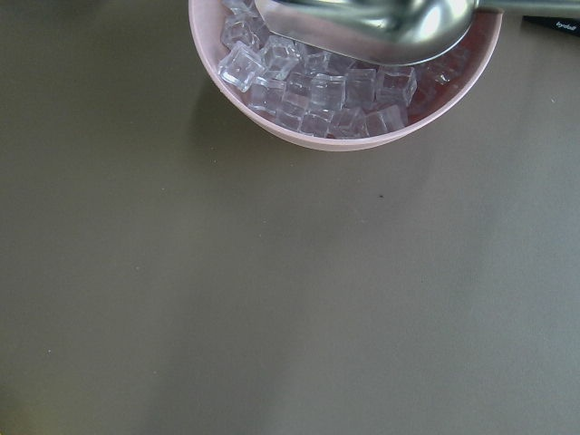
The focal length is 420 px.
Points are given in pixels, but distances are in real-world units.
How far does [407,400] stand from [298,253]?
138 millimetres

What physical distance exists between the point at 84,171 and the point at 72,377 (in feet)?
0.547

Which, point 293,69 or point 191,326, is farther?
point 191,326

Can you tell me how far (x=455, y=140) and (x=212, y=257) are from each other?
22.1 cm

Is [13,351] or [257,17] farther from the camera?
[13,351]

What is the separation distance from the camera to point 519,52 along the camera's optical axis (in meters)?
0.355

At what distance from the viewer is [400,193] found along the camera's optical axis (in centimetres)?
34.1

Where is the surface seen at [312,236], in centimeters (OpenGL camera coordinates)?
(1.7, -1.7, -33.8)

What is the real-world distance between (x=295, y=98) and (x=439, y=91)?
101 mm

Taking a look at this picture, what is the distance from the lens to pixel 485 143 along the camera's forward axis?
1.128ft

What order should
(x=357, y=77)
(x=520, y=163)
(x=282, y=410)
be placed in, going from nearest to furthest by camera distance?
(x=357, y=77)
(x=282, y=410)
(x=520, y=163)

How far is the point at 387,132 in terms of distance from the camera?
0.277m

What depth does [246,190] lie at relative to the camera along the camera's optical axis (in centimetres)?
34.7

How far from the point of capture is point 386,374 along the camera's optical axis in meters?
0.319

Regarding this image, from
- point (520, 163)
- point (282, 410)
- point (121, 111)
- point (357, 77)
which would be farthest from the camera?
point (121, 111)

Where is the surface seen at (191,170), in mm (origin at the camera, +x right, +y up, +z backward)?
(-83, 38, -351)

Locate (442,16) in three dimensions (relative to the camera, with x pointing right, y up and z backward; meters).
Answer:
(0.090, 0.119, -0.249)

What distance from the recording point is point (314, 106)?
29.7 cm

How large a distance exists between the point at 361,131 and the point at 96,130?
0.749ft

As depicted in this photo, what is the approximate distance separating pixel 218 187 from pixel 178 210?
0.039 metres

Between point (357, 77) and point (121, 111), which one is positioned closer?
point (357, 77)

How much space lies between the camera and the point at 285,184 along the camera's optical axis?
346 millimetres

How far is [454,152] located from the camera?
1.127 feet
